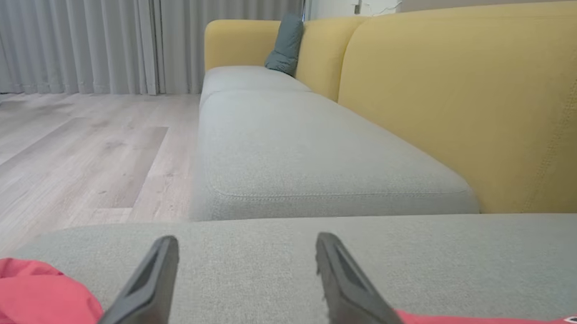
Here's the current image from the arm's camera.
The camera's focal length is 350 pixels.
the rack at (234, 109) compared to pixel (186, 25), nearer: no rack in view
teal pillow (x, y): (287, 43)
yellow backrest position in the image: (517, 100)
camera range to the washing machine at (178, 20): not in frame
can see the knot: 0
